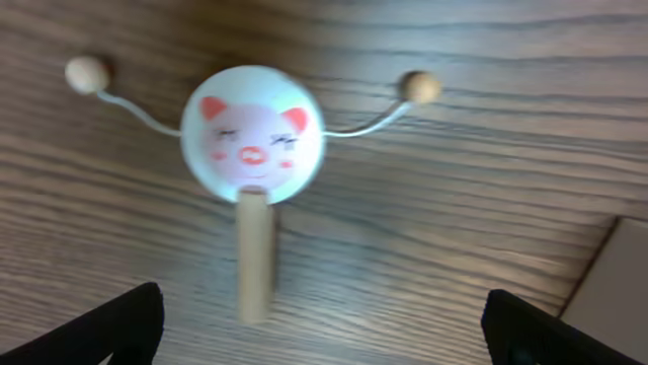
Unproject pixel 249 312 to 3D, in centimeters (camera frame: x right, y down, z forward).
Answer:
(-3.2, 5.4, 13.8)

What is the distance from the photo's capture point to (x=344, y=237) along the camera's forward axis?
144mm

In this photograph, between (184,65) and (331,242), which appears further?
(331,242)

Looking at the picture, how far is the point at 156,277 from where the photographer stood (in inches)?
5.88

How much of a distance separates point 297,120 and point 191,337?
0.403 feet

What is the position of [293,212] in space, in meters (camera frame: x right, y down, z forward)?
(-0.013, 0.012, 0.139)

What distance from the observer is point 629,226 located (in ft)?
0.457

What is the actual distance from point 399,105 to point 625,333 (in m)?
0.130

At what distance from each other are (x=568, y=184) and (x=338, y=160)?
0.322 ft

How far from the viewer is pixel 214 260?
0.482ft

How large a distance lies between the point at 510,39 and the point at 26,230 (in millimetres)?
208

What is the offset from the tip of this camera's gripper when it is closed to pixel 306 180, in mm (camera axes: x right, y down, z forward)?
(-6, -35, 29)

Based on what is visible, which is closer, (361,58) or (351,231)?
(361,58)

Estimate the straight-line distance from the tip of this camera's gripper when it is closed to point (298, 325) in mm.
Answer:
77

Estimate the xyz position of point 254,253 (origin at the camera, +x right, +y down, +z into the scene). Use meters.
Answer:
(-0.028, 0.028, 0.132)

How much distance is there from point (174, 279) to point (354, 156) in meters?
0.099

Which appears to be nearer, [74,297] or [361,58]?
[361,58]

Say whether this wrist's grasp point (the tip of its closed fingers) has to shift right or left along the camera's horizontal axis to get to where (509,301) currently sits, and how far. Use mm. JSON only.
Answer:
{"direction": "right", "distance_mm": 48}

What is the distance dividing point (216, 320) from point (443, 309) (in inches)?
4.38

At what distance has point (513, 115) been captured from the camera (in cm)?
12.7

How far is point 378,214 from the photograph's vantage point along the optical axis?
14.1 cm

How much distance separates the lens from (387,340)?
16.6 centimetres

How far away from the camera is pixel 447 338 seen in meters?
0.167

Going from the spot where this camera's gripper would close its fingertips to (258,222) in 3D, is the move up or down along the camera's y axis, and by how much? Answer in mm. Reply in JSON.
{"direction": "up", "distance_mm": 19}

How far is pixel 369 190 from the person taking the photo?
136mm
